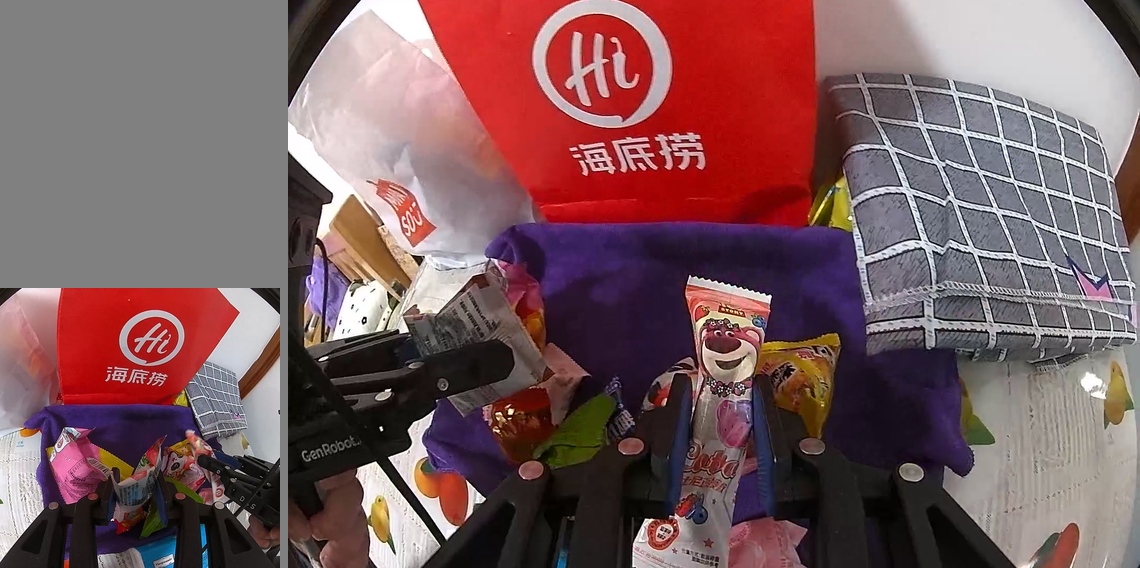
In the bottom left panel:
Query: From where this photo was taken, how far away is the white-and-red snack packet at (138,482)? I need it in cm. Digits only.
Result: 8.0
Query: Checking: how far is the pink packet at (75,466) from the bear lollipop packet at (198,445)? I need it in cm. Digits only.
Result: 16.0
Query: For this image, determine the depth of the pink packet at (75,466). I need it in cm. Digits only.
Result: 11.2
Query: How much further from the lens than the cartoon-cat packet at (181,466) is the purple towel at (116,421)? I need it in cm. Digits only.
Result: 4.9
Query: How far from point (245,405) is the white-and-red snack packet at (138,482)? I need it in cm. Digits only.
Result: 69.9
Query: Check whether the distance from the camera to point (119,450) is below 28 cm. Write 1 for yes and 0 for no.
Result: 1
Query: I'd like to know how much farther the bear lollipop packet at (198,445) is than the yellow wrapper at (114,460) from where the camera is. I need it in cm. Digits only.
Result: 4.3
